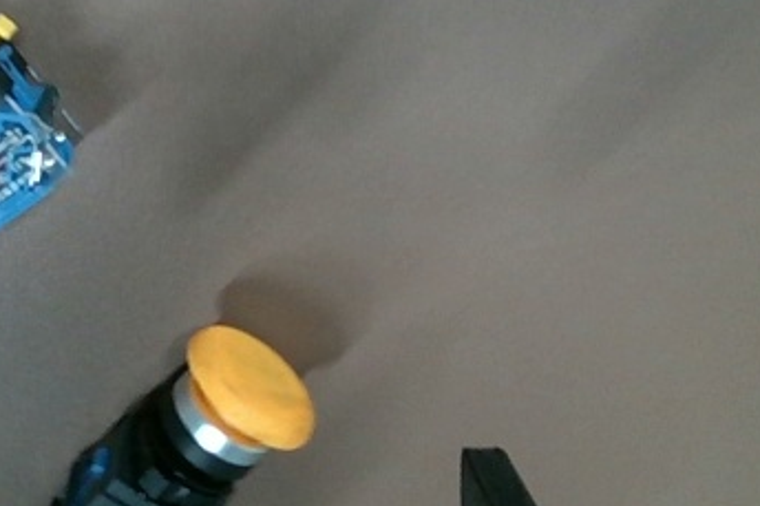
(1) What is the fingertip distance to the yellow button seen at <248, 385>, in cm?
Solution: Estimated at 4.5cm.
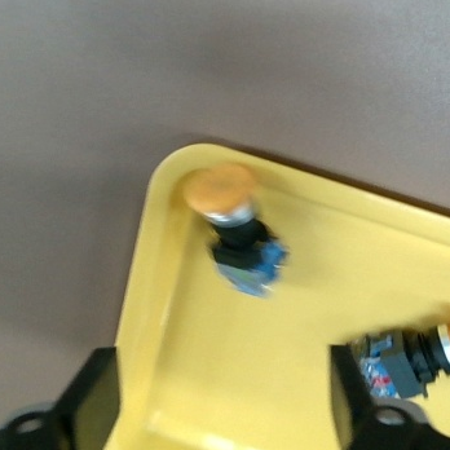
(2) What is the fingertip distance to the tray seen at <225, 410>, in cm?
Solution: Estimated at 22.8cm.
